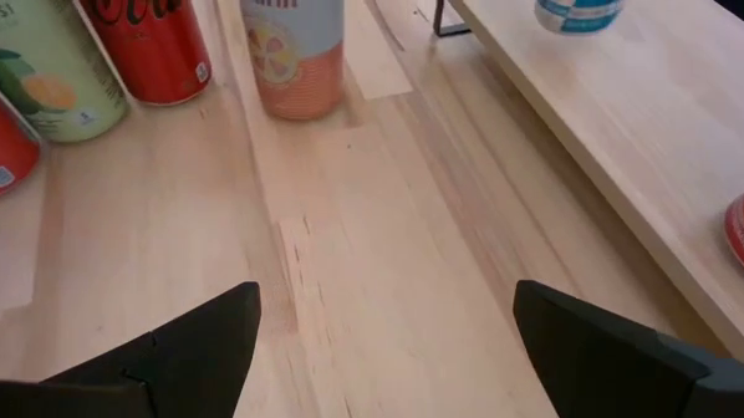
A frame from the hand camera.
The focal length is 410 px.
If the orange Spindrift can @ (295, 26) were moved halfway toward the green can @ (26, 39), would it then be right of the green can @ (26, 39) in the camera's view?
Answer: Yes
If tape were laid horizontally from the left edge of the picture, which would it reach only using more tape, the red cola can @ (148, 29) or the orange Spindrift can @ (295, 26)?
Answer: The orange Spindrift can
To crop the red cola can @ (148, 29) out of this picture while leaving the green can @ (26, 39) in, which edge, right or left, should the crop come from?
Answer: Right
